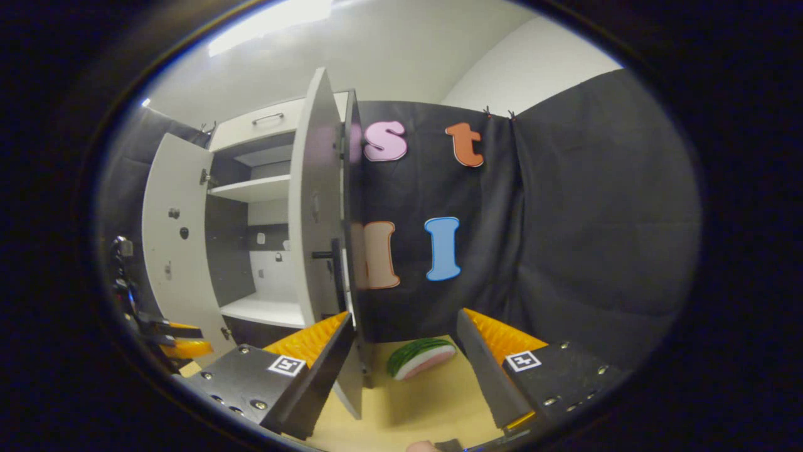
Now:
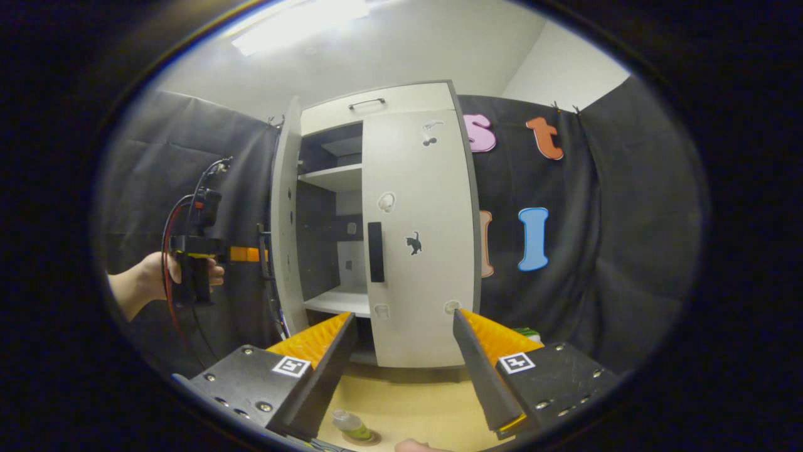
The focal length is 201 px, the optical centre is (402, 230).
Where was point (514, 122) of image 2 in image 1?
[433, 129]
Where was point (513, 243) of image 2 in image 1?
[419, 253]
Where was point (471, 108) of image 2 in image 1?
[389, 115]
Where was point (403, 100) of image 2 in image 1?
[299, 114]
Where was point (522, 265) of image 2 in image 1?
[430, 275]
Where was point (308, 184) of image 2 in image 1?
[218, 197]
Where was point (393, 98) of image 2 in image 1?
[291, 112]
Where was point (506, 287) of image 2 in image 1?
[414, 297]
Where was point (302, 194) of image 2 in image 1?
[210, 207]
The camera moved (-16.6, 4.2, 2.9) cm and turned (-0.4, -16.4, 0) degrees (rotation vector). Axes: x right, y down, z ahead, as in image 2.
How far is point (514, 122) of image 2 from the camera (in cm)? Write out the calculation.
Match in image 1: (433, 129)
Lens distortion: too large to triangulate
Estimated depth ≈ 73.3 cm
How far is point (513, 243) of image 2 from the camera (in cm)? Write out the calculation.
Match in image 1: (419, 253)
Lens distortion: too large to triangulate
Estimated depth ≈ 76.4 cm
